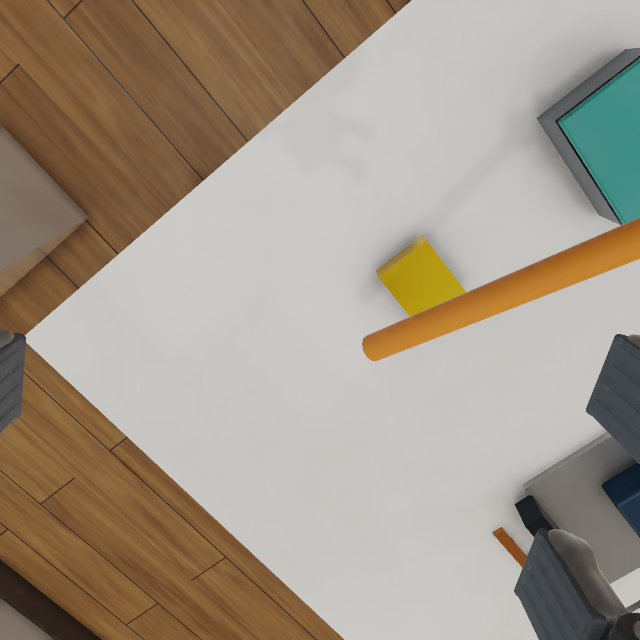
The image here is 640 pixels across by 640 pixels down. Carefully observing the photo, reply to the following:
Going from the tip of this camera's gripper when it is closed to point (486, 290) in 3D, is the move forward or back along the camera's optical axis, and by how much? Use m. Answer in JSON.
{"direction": "forward", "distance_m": 0.260}

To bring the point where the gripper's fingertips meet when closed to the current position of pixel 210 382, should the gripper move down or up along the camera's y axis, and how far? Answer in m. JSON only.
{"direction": "down", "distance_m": 0.033}

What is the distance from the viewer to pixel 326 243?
0.52 m

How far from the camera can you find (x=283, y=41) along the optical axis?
123.1 cm

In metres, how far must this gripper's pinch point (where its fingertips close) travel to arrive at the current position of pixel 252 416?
0.45

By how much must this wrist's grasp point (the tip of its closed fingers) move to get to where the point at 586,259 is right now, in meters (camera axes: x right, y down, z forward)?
(0.160, -0.060, 0.214)

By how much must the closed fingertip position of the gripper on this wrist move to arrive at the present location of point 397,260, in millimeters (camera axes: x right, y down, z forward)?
(69, -74, 367)

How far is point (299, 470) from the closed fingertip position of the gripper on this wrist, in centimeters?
47.5

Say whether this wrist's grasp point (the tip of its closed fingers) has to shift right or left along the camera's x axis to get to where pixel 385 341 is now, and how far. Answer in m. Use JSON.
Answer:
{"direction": "right", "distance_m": 0.053}

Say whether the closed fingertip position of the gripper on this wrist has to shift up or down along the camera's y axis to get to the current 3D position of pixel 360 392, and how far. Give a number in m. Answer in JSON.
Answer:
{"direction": "down", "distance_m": 0.043}

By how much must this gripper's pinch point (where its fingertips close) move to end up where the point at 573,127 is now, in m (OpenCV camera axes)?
(0.186, -0.163, 0.295)

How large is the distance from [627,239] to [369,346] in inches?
7.79

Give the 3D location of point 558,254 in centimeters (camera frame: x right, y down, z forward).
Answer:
(14.6, -4.0, 37.5)

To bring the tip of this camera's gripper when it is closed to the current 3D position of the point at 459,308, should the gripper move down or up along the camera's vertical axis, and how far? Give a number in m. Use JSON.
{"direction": "up", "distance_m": 0.032}

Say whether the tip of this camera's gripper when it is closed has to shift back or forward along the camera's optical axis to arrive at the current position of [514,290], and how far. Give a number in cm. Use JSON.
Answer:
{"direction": "forward", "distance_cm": 24.6}

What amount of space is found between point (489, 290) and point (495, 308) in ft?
0.04

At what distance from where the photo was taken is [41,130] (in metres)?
1.29

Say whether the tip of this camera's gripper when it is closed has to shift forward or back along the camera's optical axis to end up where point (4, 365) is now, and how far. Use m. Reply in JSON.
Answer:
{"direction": "back", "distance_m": 0.020}

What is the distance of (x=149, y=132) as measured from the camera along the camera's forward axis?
4.234 ft
